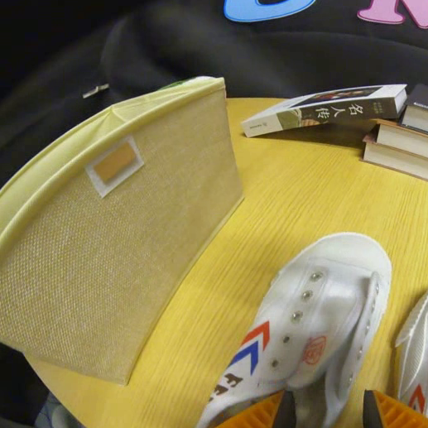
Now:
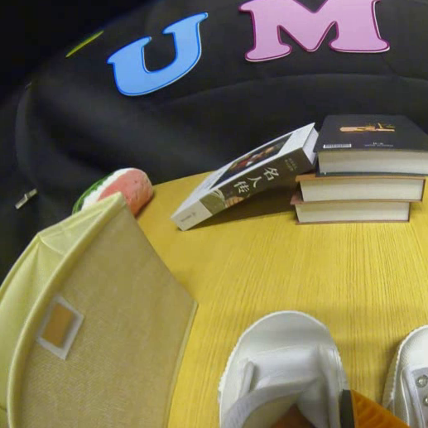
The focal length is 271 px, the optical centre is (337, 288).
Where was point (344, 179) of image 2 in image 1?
[422, 136]
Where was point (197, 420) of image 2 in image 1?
[201, 309]
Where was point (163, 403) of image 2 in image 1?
[171, 281]
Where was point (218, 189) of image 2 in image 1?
[299, 109]
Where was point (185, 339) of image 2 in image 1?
[217, 229]
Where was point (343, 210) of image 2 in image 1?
[410, 163]
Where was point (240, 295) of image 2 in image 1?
[288, 205]
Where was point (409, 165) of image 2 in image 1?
out of view
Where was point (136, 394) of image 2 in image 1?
[150, 261]
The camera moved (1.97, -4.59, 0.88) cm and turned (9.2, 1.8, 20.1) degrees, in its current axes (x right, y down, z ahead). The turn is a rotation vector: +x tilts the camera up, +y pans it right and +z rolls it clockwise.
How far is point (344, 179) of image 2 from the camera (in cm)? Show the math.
Match in image 1: (422, 136)
Lens distortion: too large to triangulate
Depth ≈ 32.2 cm
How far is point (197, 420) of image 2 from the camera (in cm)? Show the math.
Match in image 1: (201, 309)
Lens distortion: too large to triangulate
Depth ≈ 20.7 cm
